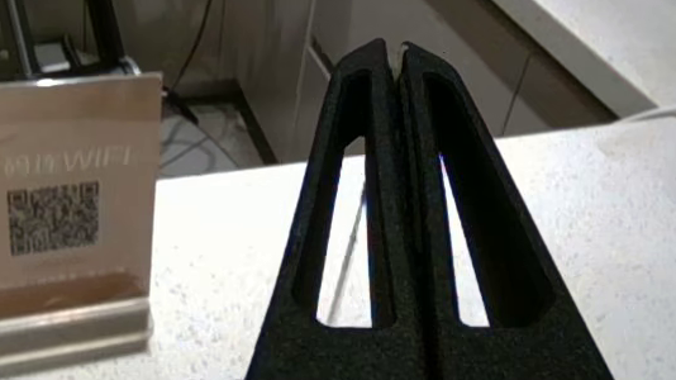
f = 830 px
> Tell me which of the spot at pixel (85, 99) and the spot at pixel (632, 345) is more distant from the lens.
the spot at pixel (632, 345)
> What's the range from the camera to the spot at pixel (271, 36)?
1.757 m
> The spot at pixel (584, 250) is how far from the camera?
0.583 m
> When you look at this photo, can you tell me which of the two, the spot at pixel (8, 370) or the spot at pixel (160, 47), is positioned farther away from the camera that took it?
the spot at pixel (160, 47)
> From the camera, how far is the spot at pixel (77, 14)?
1.617 m
